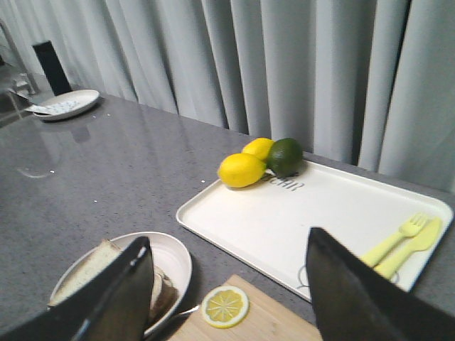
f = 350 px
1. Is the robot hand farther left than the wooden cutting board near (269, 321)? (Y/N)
Y
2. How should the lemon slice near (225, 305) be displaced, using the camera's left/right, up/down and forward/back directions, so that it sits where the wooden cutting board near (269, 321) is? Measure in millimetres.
51 right; 9 down; 25 back
